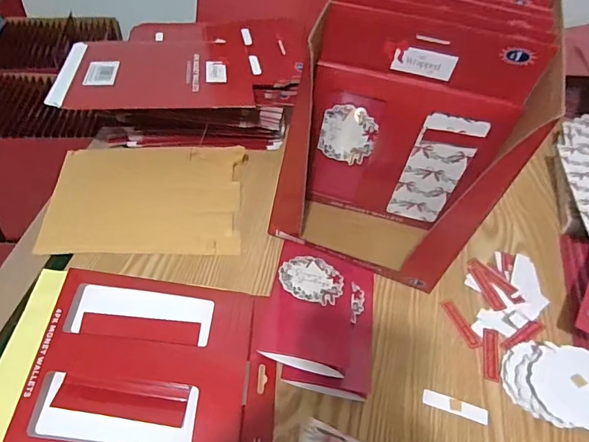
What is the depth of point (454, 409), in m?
0.423
